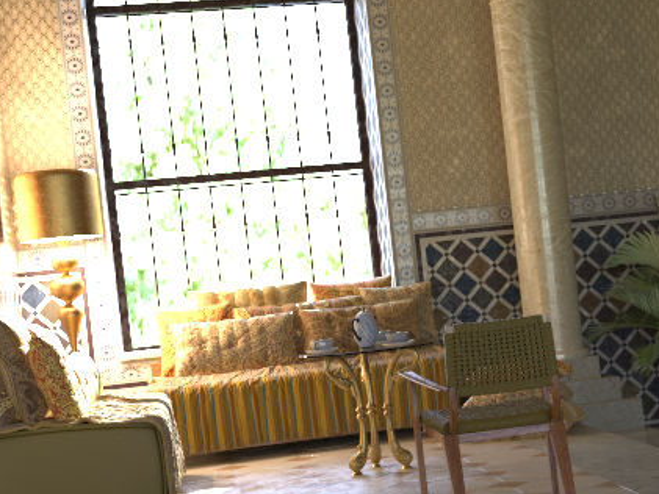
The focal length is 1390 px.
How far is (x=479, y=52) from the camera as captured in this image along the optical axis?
1445 cm

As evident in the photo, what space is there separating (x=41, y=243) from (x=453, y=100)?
4361 mm

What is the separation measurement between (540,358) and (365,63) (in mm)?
7479

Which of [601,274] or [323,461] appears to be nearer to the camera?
[323,461]

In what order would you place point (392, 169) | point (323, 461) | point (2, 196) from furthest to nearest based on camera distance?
point (392, 169) → point (2, 196) → point (323, 461)

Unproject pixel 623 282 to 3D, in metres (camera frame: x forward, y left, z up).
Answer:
(13.67, -2.95, -0.35)

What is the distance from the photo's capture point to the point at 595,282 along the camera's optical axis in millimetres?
14482

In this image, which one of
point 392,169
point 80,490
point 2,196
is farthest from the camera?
point 392,169

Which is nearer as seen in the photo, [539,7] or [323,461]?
[323,461]

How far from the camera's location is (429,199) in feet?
47.1

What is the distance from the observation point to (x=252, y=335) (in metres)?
13.3

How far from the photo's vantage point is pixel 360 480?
10.5 metres

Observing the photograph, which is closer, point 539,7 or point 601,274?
point 539,7

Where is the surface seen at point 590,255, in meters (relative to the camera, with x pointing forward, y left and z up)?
(14.49, -2.76, -0.09)

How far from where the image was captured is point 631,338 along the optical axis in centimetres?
1449

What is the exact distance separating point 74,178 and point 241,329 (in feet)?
6.78

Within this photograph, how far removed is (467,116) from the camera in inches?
567

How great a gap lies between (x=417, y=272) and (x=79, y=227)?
347 cm

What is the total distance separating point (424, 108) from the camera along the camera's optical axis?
47.2 ft

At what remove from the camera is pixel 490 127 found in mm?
14434

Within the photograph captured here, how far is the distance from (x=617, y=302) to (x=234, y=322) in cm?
410

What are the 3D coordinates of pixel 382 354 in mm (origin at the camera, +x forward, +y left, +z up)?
(13388, -517, -1036)

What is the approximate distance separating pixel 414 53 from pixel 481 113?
926mm
